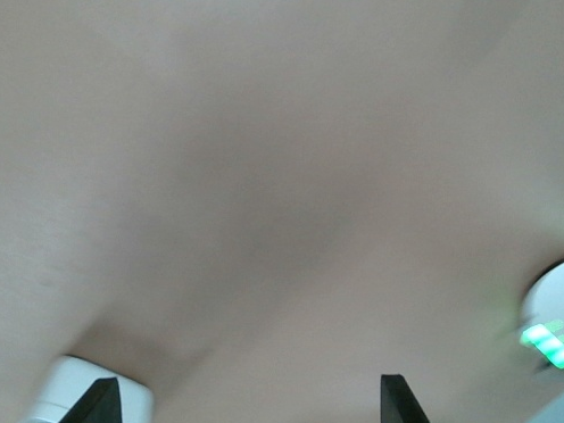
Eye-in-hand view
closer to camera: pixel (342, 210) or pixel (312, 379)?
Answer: pixel (342, 210)
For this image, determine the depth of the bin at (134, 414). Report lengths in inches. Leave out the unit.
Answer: 23.1
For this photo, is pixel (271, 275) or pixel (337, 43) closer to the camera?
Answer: pixel (337, 43)
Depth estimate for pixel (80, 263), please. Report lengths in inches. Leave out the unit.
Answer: 21.7
